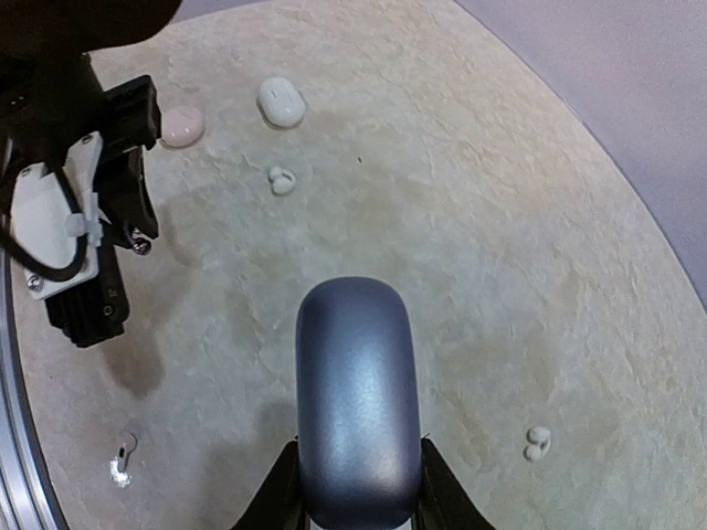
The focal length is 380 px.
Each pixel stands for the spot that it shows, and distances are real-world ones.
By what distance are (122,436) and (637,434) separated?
1.485 ft

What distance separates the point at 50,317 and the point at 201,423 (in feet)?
0.485

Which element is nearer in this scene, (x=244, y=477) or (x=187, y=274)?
(x=244, y=477)

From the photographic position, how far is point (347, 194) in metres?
0.332

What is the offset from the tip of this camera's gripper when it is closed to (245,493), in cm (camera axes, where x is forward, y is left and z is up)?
(12.9, 7.7, -10.7)

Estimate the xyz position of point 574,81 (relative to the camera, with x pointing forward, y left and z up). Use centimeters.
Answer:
(44.1, -32.1, 26.6)

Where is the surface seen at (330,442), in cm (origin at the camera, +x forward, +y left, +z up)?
(6.8, 0.5, -3.5)

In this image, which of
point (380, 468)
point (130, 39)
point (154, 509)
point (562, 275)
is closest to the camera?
point (380, 468)

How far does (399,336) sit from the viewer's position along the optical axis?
3.19 inches

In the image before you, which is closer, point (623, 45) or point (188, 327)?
point (188, 327)

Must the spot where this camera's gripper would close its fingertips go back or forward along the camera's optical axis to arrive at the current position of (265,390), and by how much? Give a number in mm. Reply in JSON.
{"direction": "forward", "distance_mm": 162}

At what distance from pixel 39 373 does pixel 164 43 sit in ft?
1.394

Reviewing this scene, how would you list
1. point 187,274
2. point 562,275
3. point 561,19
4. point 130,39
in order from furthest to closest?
1. point 561,19
2. point 562,275
3. point 187,274
4. point 130,39

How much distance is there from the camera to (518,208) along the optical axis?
0.354 m

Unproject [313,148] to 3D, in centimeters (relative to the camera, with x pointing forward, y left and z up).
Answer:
(35.0, 4.0, 11.0)

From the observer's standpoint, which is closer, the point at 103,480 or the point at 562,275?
the point at 103,480

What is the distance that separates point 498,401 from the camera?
272 millimetres

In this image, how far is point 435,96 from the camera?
1.337 ft

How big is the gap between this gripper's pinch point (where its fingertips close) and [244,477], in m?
0.182

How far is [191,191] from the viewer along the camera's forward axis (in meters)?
0.313

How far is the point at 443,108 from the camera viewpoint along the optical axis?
40.0 centimetres

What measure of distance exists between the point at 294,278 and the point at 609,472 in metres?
0.334

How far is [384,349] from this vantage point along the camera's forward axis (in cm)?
7.7

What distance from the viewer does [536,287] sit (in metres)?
0.319

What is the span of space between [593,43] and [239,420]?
0.596 m

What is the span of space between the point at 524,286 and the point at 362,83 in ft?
0.924

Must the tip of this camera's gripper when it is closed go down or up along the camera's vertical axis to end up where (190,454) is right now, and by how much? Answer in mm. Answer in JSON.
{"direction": "down", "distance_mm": 83}
